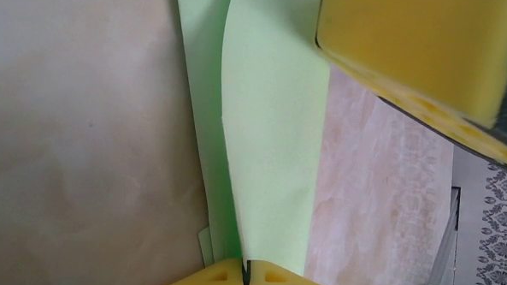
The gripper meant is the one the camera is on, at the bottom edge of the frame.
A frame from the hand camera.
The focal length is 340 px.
Q1. Camera frame question: should the TCP go up or down to point at the green paper at pixel (275,75)?
A1. up

Q2. How far is the green paper at pixel (275,75) beyond where the jaws currently end, along the gripper axis in meters?
A2. about 0.025 meters

Q3. What's the horizontal offset of the green paper at pixel (275,75) from the tool tip in this view in meters?
A3. right 0.008 meters

